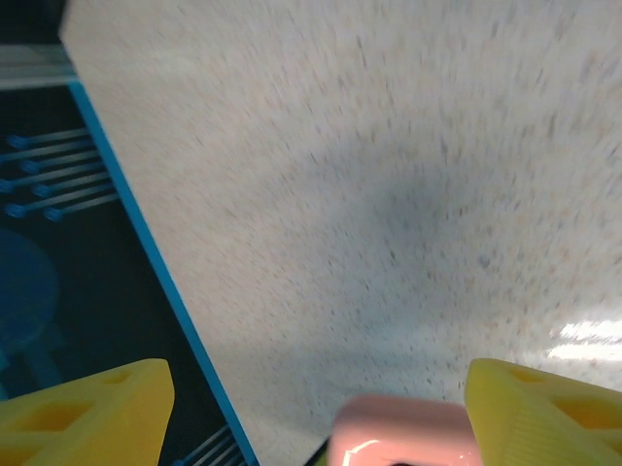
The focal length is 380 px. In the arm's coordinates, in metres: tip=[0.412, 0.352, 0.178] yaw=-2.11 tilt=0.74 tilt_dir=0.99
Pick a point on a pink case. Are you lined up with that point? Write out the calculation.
Pink case: at (379, 431)
Going straight down, the gripper lands at: (522, 204)
Error right in the image: about 0.000 m
Error up in the image: about -0.049 m
Image right, in the arm's axes = (cos(yaw), sin(yaw)) = (cos(-2.11), sin(-2.11)) = (-0.513, -0.858)
Image up, in the arm's axes = (-sin(yaw), cos(yaw)) = (0.858, -0.513)
Move = error right * image right + error up * image up = 0.000 * (-0.513, -0.858) + (-0.049) * (0.858, -0.513) = (-0.042, 0.025) m
Goal = tip + move = (0.412, 0.352) + (-0.042, 0.025) = (0.370, 0.377) m
Distance to move = sqrt((-0.042)^2 + 0.025^2) = 0.049 m
Lined up (within 0.02 m)? 0.049 >= 0.02, so no
